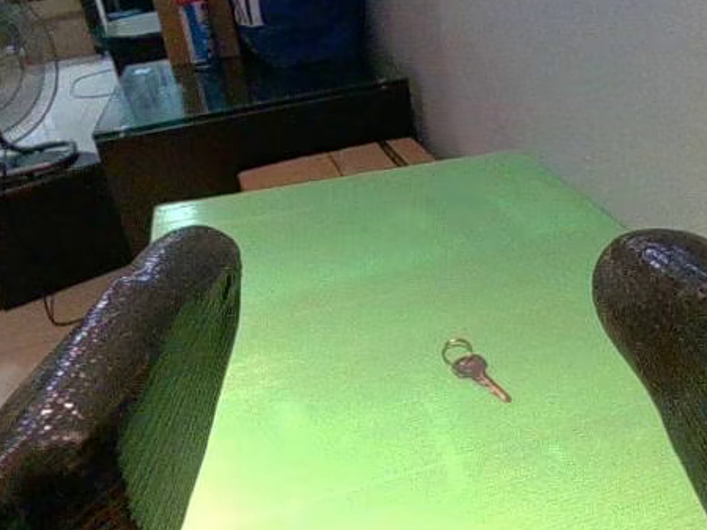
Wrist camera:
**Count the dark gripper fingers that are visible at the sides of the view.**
Two gripper fingers

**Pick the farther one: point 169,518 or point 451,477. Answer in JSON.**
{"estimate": "point 451,477"}

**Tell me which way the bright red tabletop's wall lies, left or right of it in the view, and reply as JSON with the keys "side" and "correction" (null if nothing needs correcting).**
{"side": "right", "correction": "The tabletop is green, not red."}

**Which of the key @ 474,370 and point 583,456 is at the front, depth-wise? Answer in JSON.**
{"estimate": "point 583,456"}

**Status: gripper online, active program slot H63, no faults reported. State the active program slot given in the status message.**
Slot H63

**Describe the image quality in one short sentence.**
The image is somewhat grainy and soft, with darker areas in the background.

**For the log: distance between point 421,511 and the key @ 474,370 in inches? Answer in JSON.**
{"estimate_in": 4.5}

